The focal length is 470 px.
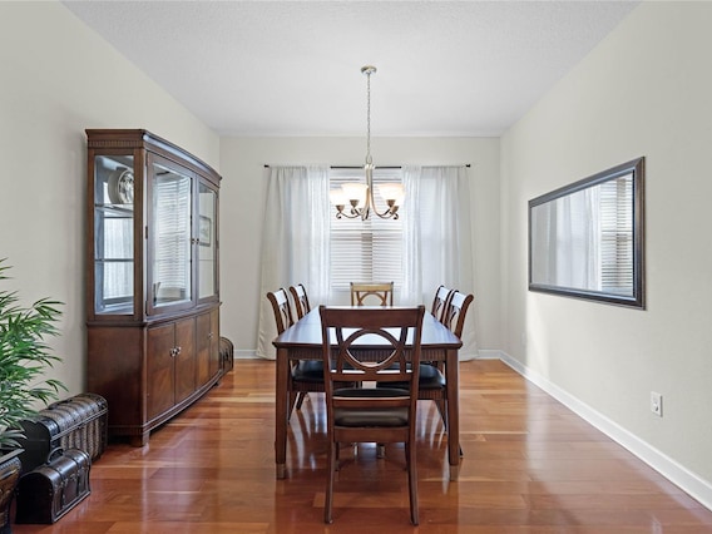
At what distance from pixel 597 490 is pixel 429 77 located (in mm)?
3067

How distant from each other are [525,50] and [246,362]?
13.4ft

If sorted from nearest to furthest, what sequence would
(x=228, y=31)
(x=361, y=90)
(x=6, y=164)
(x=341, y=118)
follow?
(x=6, y=164), (x=228, y=31), (x=361, y=90), (x=341, y=118)

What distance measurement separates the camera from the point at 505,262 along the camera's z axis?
5.29 m

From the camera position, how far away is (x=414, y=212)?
17.6ft

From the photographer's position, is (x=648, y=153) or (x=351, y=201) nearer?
(x=648, y=153)

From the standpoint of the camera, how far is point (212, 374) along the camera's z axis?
411 centimetres

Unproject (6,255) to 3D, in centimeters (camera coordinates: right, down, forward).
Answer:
(-175, -6, 240)

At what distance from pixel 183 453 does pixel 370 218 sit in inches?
130

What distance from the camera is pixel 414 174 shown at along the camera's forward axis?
5.35 metres

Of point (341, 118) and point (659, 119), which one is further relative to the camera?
point (341, 118)

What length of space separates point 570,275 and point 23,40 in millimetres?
3843

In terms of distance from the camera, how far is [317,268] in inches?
211

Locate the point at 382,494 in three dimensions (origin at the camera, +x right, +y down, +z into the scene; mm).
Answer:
(134, 1118, 2290)

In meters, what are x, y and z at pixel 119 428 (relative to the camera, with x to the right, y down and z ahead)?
(-1.48, 1.01, 2.98)

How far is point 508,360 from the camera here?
5131 millimetres

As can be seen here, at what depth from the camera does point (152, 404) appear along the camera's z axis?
3.09 meters

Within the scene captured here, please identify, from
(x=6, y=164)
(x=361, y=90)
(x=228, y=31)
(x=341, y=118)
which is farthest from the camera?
(x=341, y=118)

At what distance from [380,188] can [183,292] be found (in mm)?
1692

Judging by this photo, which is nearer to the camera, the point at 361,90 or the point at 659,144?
the point at 659,144

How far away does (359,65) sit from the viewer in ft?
11.6

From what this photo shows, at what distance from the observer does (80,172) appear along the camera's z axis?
2997 millimetres

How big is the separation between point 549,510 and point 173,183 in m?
3.12
